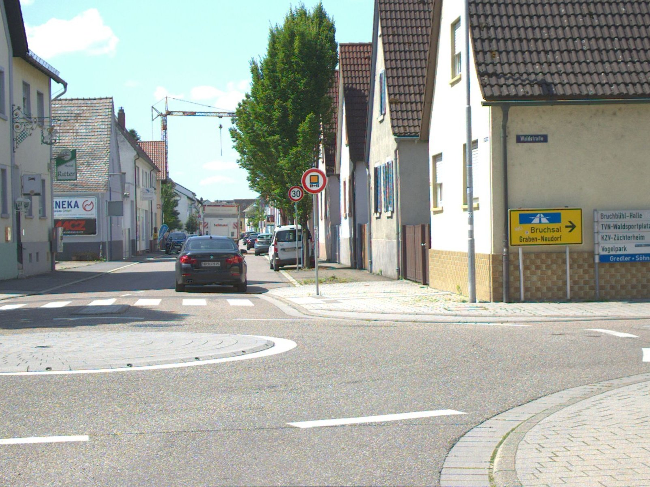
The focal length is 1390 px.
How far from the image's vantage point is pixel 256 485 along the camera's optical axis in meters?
8.18

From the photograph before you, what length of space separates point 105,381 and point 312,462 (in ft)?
15.8

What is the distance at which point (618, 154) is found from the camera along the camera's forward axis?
2615 centimetres

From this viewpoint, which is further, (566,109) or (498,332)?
(566,109)

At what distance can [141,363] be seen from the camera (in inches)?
571

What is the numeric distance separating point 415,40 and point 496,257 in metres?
16.9

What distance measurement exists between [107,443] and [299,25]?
44.1 m

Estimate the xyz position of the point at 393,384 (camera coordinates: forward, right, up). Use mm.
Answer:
(13017, 642, -1312)

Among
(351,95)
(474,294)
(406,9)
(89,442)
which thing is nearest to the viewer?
(89,442)

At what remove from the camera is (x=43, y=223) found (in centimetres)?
5270

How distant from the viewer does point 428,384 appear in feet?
42.9

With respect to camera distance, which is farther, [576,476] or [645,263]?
[645,263]

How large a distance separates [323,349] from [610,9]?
14.0 meters

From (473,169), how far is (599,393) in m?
17.3

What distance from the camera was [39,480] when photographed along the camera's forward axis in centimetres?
839

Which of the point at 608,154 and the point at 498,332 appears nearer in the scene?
the point at 498,332

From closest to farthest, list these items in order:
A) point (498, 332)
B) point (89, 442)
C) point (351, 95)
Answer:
point (89, 442)
point (498, 332)
point (351, 95)

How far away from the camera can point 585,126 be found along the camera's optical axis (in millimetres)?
26243

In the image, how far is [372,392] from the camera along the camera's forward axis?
41.1 ft

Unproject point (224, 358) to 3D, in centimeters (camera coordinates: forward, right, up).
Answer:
(1506, -109, -124)

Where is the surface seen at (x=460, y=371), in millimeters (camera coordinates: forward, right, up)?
(14115, 1377, -1292)

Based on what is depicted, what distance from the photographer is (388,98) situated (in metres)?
45.4

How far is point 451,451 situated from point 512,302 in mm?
16520
